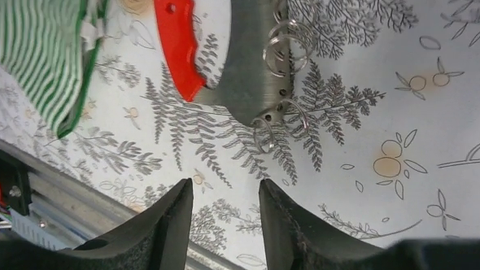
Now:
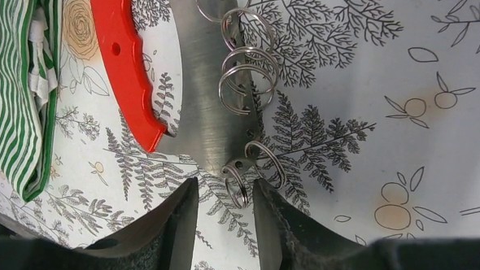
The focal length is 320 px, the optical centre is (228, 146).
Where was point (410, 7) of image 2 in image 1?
[426, 5]
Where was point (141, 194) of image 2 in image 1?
[172, 139]
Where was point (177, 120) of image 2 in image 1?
[217, 76]
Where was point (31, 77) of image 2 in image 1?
[83, 24]
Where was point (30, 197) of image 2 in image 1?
[61, 135]
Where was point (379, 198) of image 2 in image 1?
[379, 151]
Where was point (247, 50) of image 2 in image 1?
[290, 23]
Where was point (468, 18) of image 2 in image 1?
[467, 19]
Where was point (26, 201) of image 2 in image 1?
[55, 139]
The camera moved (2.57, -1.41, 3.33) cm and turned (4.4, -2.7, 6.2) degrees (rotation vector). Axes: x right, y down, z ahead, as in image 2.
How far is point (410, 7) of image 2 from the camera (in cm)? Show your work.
Match in image 1: (426, 5)
Lens distortion: small
With the camera's turn undone = (426, 5) rotated by (-4.4, 2.7, -6.2) degrees = (425, 9)
Shift in x = 425 - 410 = 15 px
Pixels from centre = 425 - 228 = 197 px
Depth = (focal length * move right - pixels from centre * move ahead) / shift = (320 * 2.57 - 197 * 3.33) / 15 = (822.4 - 656.01) / 15 = 166.39 / 15 = 11.1 cm
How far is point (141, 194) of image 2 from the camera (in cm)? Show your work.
Match in image 1: (172, 139)
Lens distortion: small
With the camera's turn undone = (172, 139) rotated by (-4.4, 2.7, -6.2) degrees = (188, 169)
Shift in x = 188 - 141 = 47 px
Pixels from centre = 188 - 228 = -40 px
Depth = (focal length * move right - pixels from centre * move ahead) / shift = (320 * 2.57 - (-40) * 3.33) / 47 = (822.4 - (-133.2)) / 47 = 955.6 / 47 = 20.3 cm
